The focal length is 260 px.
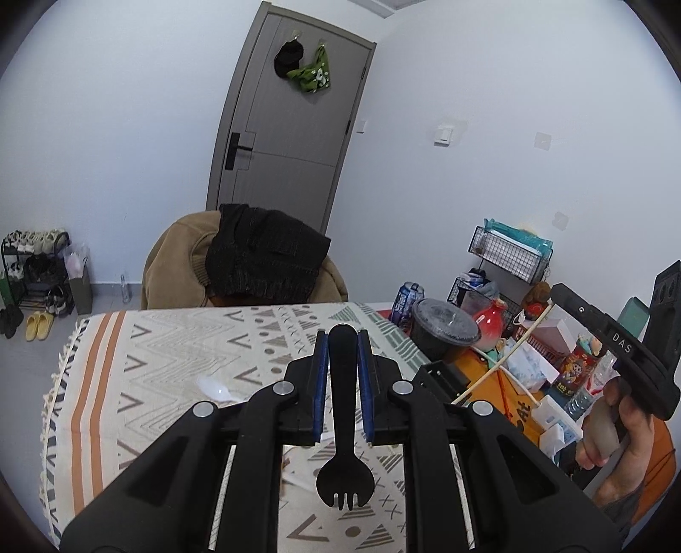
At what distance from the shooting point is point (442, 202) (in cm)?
108.1

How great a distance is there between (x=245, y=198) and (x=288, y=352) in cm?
138.2

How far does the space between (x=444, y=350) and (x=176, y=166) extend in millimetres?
1614

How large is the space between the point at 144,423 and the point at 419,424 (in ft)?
1.189

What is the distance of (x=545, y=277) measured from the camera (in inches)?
25.83

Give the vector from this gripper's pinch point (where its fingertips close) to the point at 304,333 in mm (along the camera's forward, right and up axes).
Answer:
(388, -72, -90)

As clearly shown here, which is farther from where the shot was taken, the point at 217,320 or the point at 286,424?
the point at 217,320

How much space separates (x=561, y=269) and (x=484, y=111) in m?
0.717

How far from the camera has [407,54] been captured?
1.151 m

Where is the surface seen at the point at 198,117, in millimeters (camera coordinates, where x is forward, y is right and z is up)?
(1166, -829, 908)

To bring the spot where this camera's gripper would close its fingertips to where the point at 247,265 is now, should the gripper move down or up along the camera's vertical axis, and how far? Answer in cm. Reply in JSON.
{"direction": "up", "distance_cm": 5.1}

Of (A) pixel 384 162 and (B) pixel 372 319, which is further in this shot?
(A) pixel 384 162

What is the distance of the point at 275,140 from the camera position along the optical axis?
58.17 inches

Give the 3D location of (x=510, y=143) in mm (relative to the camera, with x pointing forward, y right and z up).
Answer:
(761, 658, 496)

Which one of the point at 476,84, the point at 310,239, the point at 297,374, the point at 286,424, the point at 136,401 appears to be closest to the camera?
the point at 286,424

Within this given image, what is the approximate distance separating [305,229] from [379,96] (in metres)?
1.295

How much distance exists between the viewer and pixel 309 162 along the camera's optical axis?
1668 mm

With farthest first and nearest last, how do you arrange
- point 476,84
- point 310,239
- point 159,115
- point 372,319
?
point 159,115
point 476,84
point 310,239
point 372,319

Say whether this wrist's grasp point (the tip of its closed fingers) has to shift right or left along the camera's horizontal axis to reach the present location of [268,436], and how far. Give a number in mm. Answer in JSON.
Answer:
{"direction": "left", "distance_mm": 19}

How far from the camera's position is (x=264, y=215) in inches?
25.38

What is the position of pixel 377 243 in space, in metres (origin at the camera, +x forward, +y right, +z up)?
(1.474, 0.210, 0.162)

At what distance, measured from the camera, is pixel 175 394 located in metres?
0.293

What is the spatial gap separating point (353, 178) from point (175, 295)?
1443 millimetres

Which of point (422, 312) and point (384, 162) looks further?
point (384, 162)

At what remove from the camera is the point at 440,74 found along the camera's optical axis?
3.245 feet

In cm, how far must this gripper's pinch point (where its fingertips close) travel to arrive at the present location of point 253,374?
31.4

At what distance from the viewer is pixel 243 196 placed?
1.559 m
